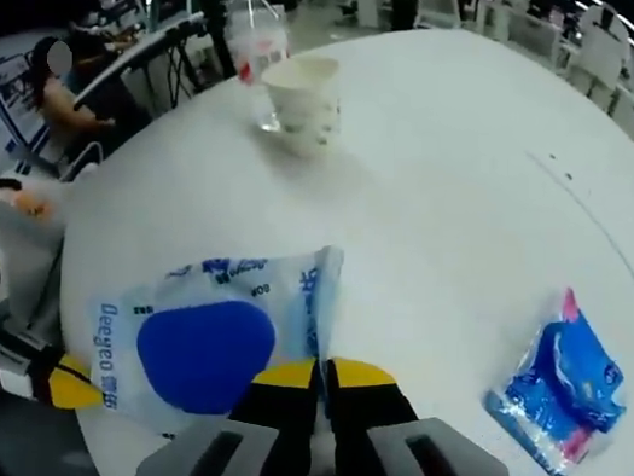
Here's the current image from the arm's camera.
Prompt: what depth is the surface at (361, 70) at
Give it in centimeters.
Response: About 34.0 cm

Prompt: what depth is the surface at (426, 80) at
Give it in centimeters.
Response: About 30.8 cm

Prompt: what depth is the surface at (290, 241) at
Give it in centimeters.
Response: About 19.0 cm

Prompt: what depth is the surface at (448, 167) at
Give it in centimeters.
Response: About 21.0 cm

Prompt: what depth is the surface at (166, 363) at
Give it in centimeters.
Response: About 13.9 cm

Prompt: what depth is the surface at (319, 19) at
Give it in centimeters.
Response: About 303.8 cm

